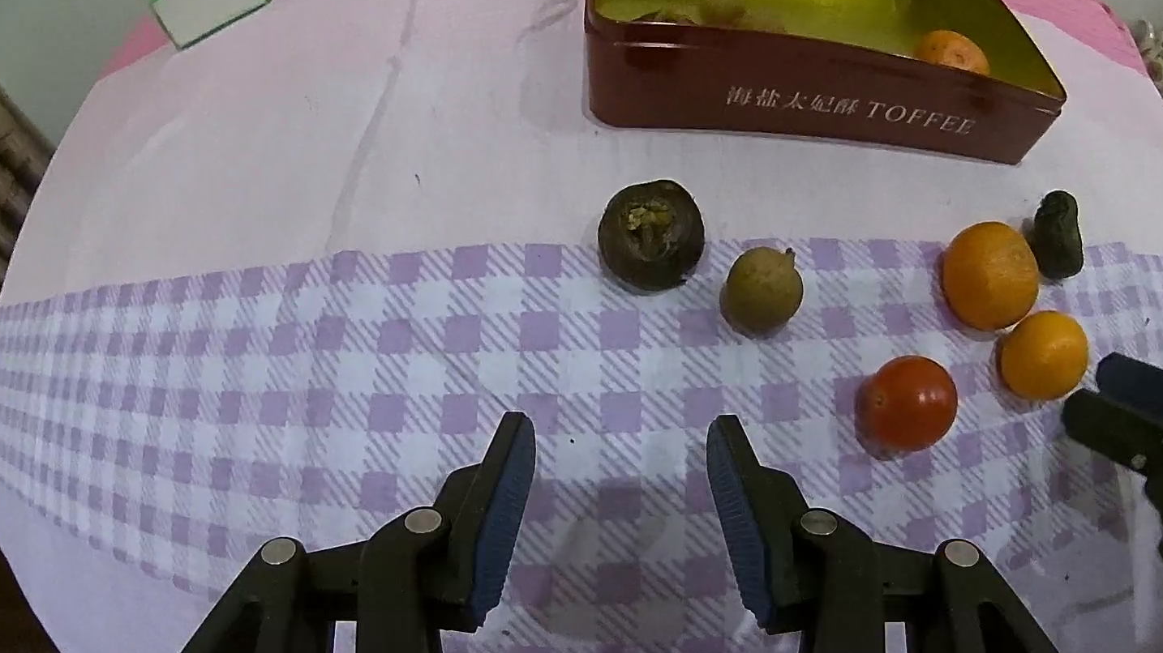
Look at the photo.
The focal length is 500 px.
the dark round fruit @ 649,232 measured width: 34 mm.
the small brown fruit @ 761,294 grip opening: 25 mm.
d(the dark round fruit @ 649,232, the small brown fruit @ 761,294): 39 mm.
